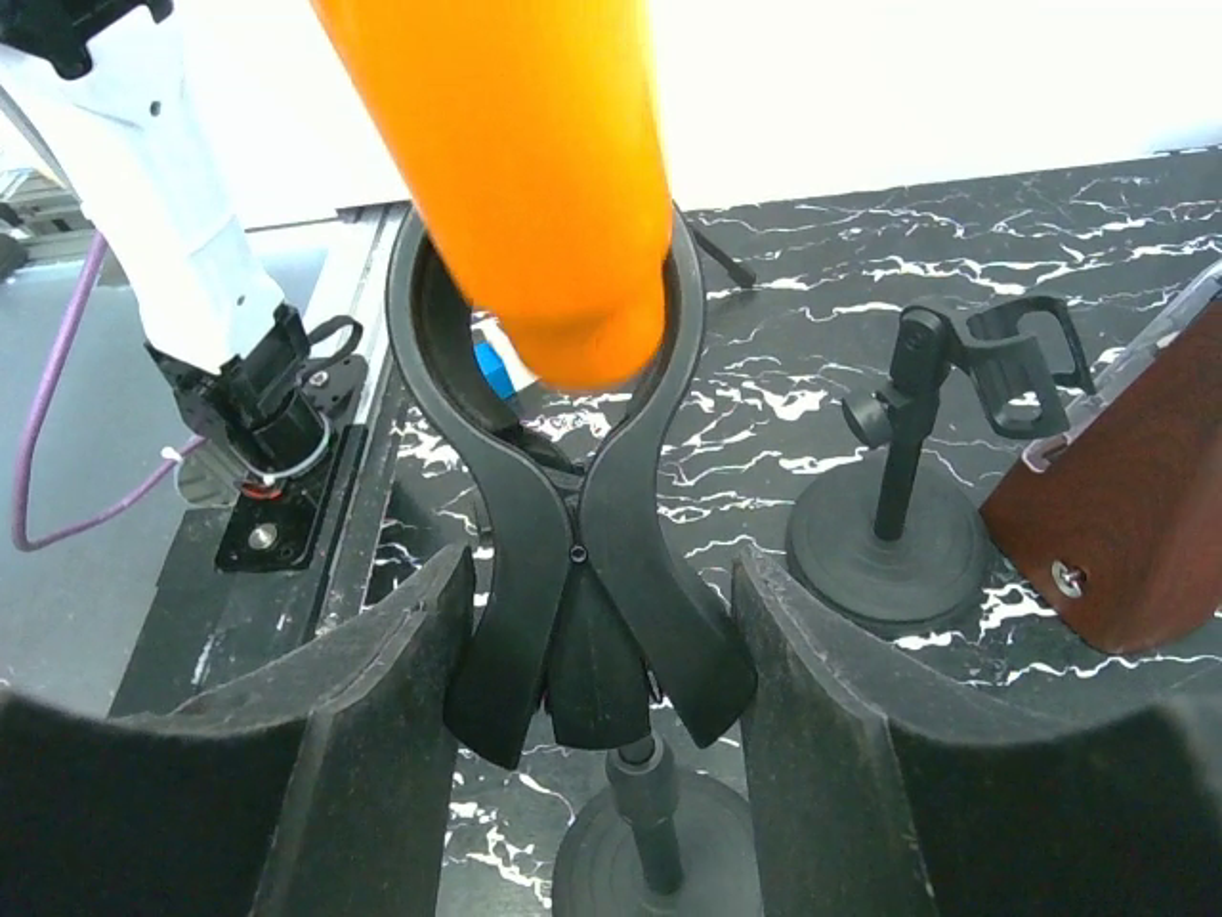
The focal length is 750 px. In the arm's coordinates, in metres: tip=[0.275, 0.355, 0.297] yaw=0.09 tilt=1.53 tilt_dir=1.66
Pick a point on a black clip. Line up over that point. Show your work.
Black clip: at (592, 610)
Spot straight below the gripper: (692, 853)
Offset right in the picture ~ 0.001 m
Offset up in the picture ~ -0.021 m, after correcting for the viewing angle (in raw pixels, the point is above the landing spot)
Picture right, in the arm's axes = (cos(yaw), sin(yaw)) = (cos(0.09), sin(0.09)) = (0.996, 0.090)
Picture up, in the arm's axes = (-sin(yaw), cos(yaw)) = (-0.090, 0.996)
Move = offset right * picture right + offset up * picture up = 0.001 * (0.996, 0.090) + (-0.021) * (-0.090, 0.996) = (0.003, -0.021) m
New position = tip + move = (0.275, 0.355) + (0.003, -0.021) = (0.278, 0.334) m
Distance to move = sqrt(0.003**2 + (-0.021)**2) = 0.021 m
Lined up before the move (within 0.02 m)? 0.021 >= 0.02, so no
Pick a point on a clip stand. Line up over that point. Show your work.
Clip stand: at (902, 558)
Spot straight below the gripper: (692, 853)
Offset right in the picture ~ 0.131 m
Offset up in the picture ~ 0.145 m
Picture right, in the arm's axes = (cos(yaw), sin(yaw)) = (cos(0.09), sin(0.09)) = (0.996, 0.090)
Picture up, in the arm's axes = (-sin(yaw), cos(yaw)) = (-0.090, 0.996)
Move = offset right * picture right + offset up * picture up = 0.131 * (0.996, 0.090) + 0.145 * (-0.090, 0.996) = (0.117, 0.156) m
New position = tip + move = (0.275, 0.355) + (0.117, 0.156) = (0.392, 0.511) m
Distance to move = sqrt(0.117**2 + 0.156**2) = 0.195 m
Lined up before the move (within 0.02 m)? 0.195 >= 0.02, so no
